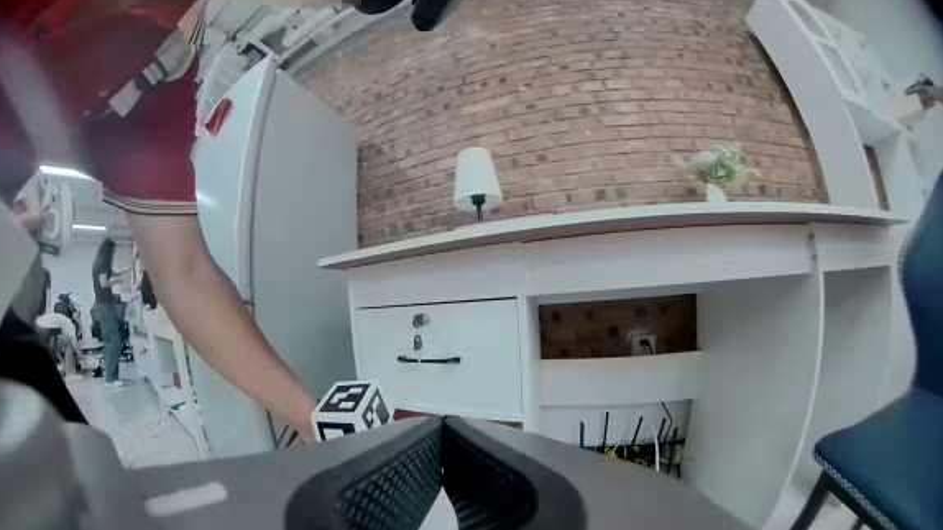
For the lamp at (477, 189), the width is 133 millimeters.
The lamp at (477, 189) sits 708 millimeters from the camera.
